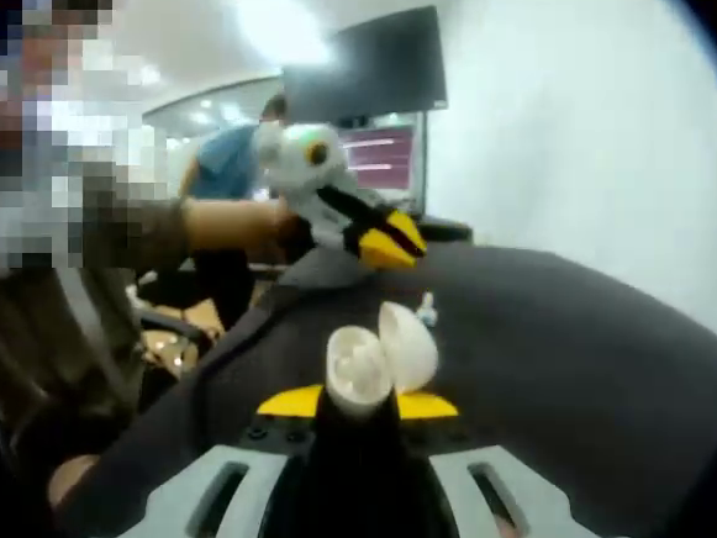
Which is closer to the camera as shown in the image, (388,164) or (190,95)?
(388,164)

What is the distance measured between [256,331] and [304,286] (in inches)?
4.76

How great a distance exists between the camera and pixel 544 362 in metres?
0.153

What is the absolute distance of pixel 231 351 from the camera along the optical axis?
0.172 metres

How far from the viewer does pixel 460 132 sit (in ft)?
4.416

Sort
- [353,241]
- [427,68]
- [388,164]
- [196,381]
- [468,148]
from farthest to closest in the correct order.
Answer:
[468,148]
[388,164]
[427,68]
[353,241]
[196,381]

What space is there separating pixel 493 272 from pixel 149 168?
3.996 metres

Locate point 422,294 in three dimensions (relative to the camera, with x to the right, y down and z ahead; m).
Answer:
(0.077, 0.030, 0.306)

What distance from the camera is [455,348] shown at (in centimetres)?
18.4

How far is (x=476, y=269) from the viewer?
42.6 cm

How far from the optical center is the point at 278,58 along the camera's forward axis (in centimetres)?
216.0

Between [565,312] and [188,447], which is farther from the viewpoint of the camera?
[565,312]

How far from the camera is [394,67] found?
0.587 m

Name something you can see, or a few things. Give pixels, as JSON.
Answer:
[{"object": "blue shirt", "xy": [228, 169]}, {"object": "table", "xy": [581, 354]}]

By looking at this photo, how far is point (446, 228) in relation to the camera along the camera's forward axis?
1.290 metres

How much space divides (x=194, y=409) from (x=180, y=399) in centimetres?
1.4

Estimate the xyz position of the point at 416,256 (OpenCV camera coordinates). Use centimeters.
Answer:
(5.2, -1.2, 23.1)

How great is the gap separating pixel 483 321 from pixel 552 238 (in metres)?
0.678
